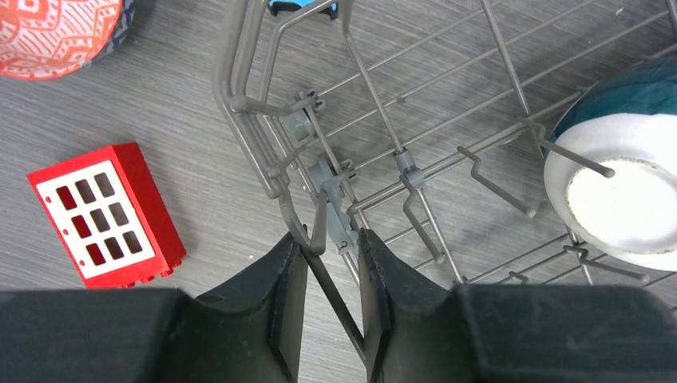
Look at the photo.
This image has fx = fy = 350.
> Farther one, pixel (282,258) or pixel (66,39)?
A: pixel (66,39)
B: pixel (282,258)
A
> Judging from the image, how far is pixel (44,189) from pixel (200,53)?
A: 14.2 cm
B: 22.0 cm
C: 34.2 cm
A
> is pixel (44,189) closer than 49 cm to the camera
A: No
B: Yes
B
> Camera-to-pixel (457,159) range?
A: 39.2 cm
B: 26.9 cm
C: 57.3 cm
B
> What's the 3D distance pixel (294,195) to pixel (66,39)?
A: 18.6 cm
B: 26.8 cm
A
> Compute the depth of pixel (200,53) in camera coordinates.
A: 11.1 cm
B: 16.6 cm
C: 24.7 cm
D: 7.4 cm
C
